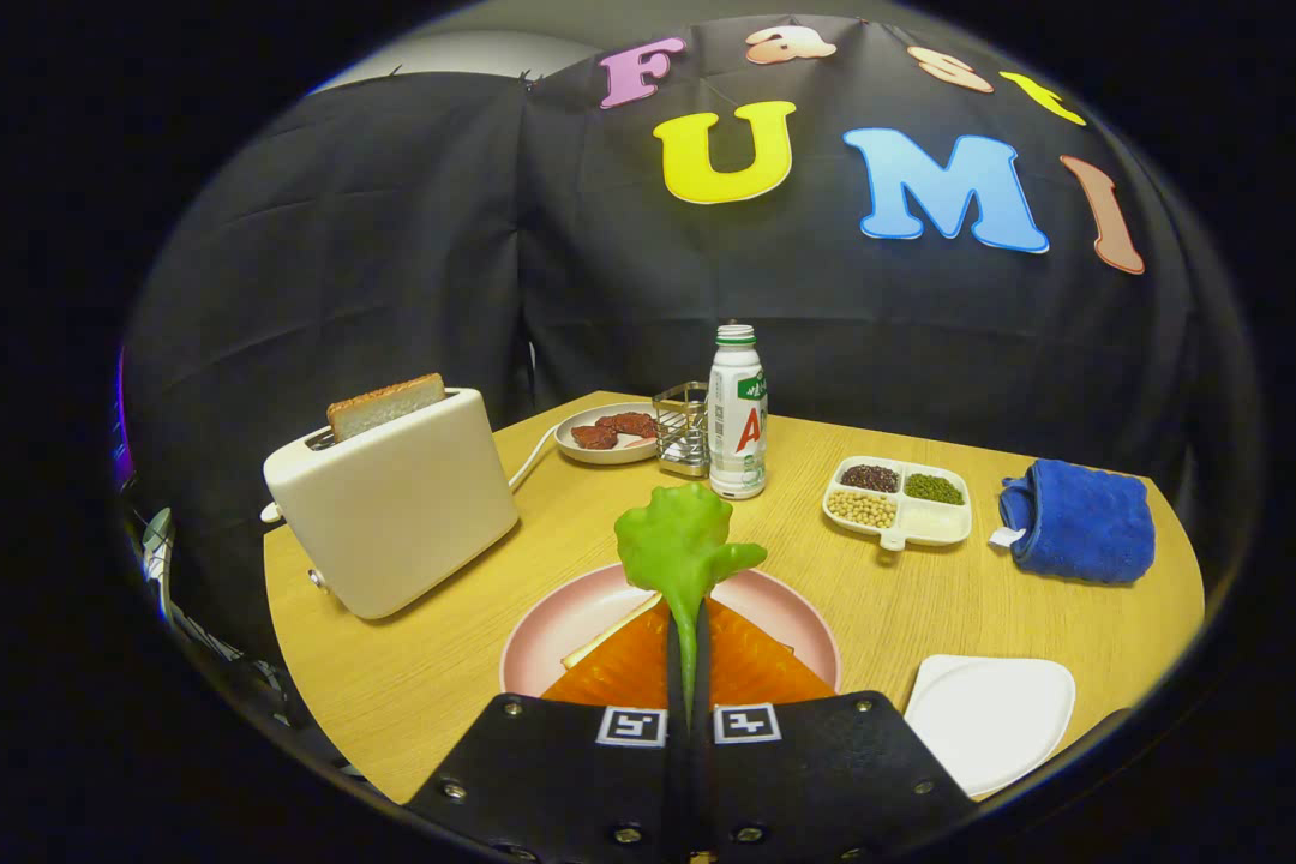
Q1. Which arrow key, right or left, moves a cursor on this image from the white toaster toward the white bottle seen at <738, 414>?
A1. right

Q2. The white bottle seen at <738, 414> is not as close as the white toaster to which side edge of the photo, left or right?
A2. left

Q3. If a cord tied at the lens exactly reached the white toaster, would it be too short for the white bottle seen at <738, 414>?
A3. yes

